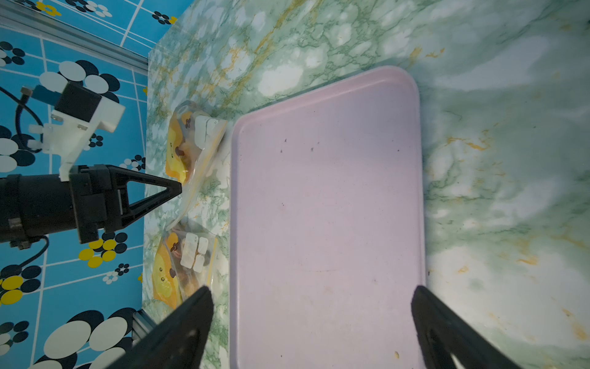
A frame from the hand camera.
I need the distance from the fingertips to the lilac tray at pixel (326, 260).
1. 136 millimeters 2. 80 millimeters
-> 1. 136 millimeters
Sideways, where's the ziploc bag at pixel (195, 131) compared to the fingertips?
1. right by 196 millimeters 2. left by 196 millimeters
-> 2. left by 196 millimeters
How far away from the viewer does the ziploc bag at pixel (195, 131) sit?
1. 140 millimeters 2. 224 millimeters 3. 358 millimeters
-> 3. 358 millimeters
